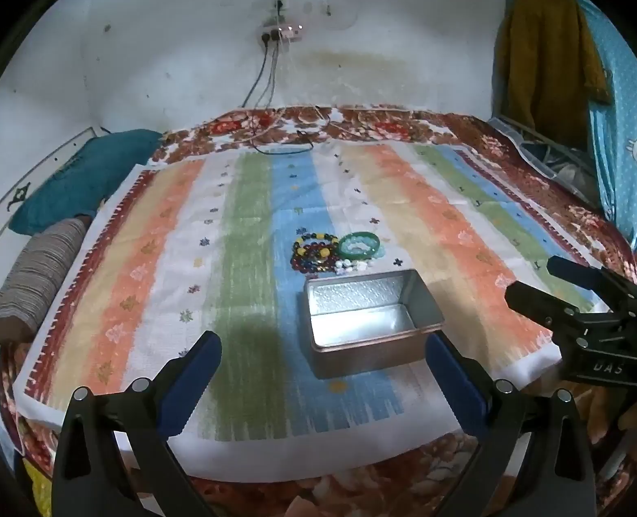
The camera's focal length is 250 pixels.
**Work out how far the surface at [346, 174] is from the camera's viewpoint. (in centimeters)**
63.0

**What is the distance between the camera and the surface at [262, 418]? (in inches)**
8.5

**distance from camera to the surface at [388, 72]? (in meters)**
0.889

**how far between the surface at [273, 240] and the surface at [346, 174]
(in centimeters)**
30.7

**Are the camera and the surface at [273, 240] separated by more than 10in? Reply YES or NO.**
YES.

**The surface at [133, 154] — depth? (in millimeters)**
692

